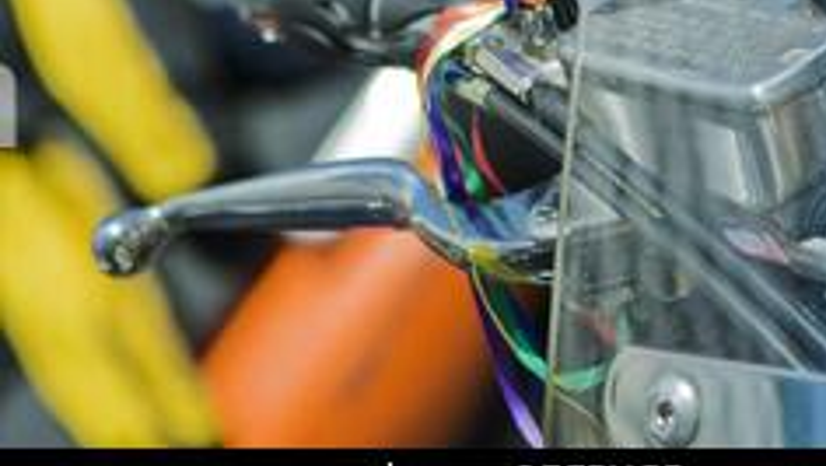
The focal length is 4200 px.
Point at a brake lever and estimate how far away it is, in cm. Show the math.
Location: (344, 208)
Edge pixels: (103, 222), (554, 222)
Size in the image = 554 − 103 = 451 px
Physical size ≈ 13.5 cm
Depth = focal length × physical size / size in the image = 4200 × 13.5 / 451 = 125.7 cm
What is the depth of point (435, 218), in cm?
123.3
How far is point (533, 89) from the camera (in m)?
1.218
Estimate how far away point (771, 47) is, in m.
1.166
